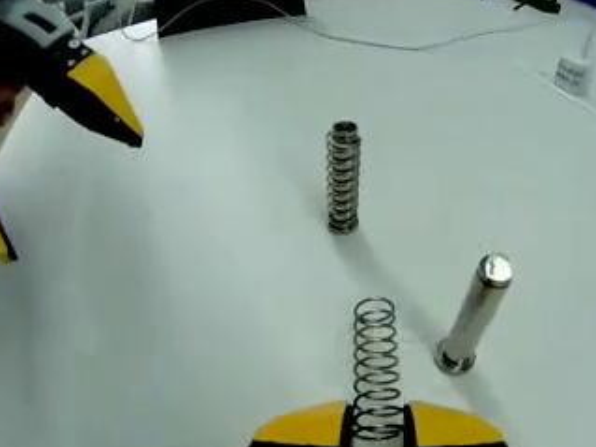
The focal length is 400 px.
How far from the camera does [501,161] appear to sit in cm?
24.2

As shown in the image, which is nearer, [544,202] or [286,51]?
[544,202]

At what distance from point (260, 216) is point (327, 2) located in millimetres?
560

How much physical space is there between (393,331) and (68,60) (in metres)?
0.19

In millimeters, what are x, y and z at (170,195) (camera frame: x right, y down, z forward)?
(-78, -17, 232)

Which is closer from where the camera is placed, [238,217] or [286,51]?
[238,217]

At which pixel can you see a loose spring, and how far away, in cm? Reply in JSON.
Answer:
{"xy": [374, 363], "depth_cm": 14.5}

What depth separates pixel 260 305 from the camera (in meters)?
0.17

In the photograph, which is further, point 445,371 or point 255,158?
point 255,158

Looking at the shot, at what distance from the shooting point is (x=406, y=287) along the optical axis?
17.2cm

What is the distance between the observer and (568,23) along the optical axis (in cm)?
64.9

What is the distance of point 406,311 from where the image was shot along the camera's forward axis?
0.534 feet

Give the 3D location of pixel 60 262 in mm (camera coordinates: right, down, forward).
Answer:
(-137, 22, 195)

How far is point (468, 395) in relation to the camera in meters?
0.13

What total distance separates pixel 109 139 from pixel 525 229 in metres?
0.31

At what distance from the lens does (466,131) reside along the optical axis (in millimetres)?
271

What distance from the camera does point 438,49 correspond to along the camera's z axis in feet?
1.37

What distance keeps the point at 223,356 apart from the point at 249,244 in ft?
0.21

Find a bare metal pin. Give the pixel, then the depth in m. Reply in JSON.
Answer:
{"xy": [471, 311], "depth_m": 0.113}
